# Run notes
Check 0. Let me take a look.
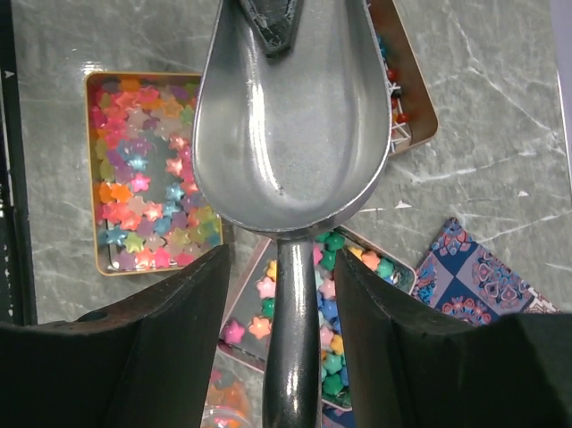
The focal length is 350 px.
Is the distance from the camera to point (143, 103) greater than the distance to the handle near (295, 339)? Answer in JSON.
{"value": true}

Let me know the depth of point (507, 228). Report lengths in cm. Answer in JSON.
{"value_cm": 48.9}

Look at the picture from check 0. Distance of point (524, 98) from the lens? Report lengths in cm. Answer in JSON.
{"value_cm": 50.7}

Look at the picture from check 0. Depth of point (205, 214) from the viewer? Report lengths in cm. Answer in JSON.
{"value_cm": 37.4}

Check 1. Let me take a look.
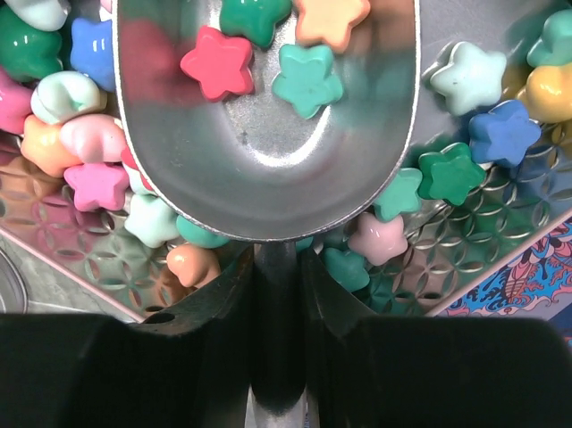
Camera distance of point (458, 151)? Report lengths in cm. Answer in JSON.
{"value_cm": 12.5}

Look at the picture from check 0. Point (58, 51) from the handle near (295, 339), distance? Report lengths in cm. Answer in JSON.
{"value_cm": 40.3}

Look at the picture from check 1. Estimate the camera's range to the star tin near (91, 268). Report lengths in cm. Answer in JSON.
{"value_cm": 13.3}

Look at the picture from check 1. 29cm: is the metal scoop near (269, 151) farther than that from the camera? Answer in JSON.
{"value": false}

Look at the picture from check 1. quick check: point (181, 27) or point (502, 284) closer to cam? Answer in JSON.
{"value": "point (181, 27)"}

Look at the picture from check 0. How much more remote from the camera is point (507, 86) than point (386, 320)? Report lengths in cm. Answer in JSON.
{"value_cm": 42.7}

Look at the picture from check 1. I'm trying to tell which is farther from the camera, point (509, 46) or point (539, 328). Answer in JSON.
{"value": "point (509, 46)"}

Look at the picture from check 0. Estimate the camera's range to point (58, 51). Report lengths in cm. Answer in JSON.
{"value_cm": 35.9}

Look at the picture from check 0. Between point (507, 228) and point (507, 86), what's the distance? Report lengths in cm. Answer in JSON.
{"value_cm": 20.4}

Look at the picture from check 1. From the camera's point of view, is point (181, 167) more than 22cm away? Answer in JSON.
{"value": false}

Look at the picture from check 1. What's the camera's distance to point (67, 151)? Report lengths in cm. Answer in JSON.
{"value_cm": 12.6}

